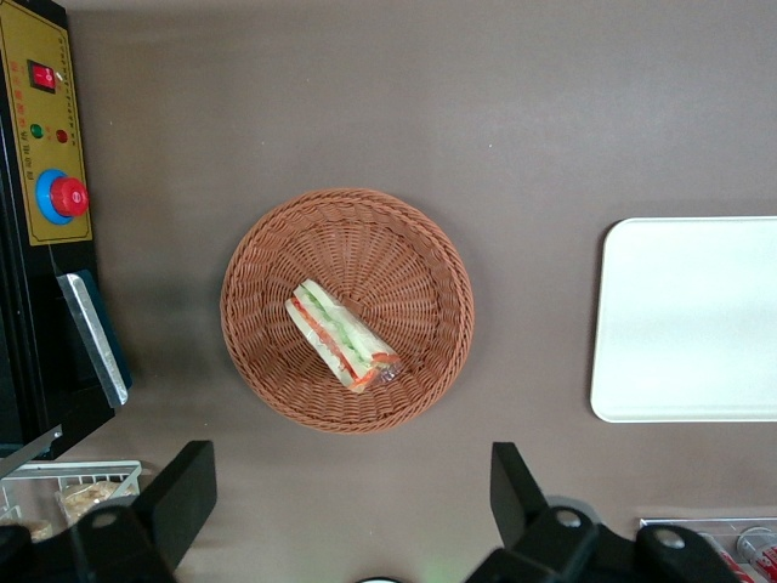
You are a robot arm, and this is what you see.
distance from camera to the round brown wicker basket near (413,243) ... 22 inches
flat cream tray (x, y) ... (692,321)
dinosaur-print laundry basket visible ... no
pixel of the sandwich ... (341,339)
